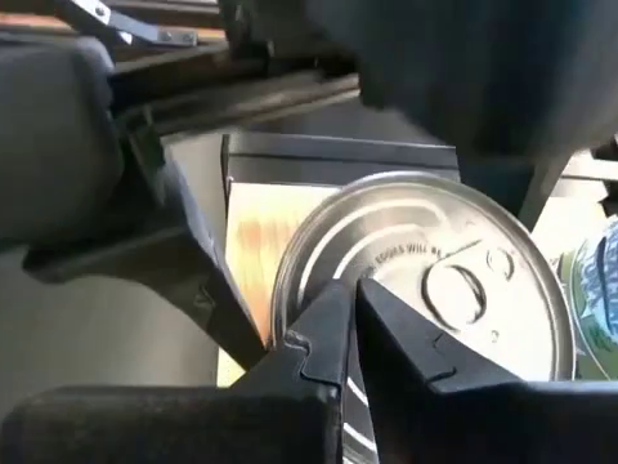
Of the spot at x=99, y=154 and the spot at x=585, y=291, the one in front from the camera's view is the spot at x=99, y=154.
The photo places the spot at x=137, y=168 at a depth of 7 cm.
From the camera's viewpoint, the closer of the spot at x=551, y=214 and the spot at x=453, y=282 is the spot at x=453, y=282.
